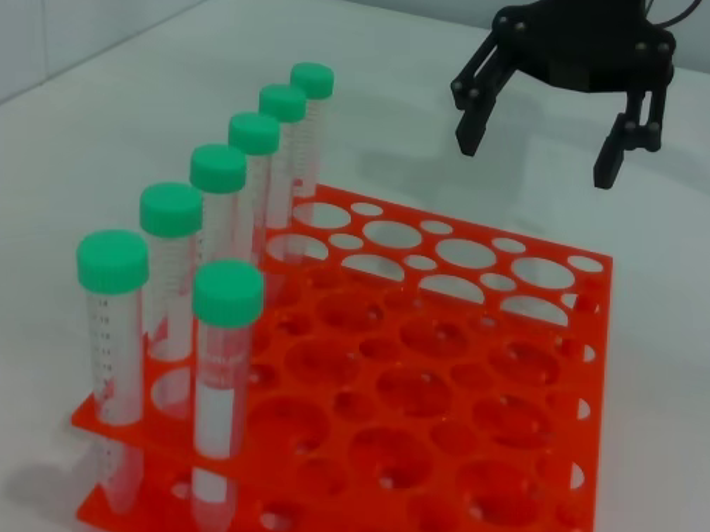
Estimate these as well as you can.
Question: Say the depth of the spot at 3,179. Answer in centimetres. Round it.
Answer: 51 cm

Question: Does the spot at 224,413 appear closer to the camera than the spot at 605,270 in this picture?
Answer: Yep

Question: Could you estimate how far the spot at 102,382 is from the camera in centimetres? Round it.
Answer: 28 cm

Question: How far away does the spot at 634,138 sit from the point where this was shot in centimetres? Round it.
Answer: 48 cm

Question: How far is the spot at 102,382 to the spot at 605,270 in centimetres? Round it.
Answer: 25 cm

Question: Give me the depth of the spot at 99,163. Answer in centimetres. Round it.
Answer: 54 cm

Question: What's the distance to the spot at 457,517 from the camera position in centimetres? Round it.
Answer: 27 cm

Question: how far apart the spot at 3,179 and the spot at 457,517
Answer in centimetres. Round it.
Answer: 37 cm

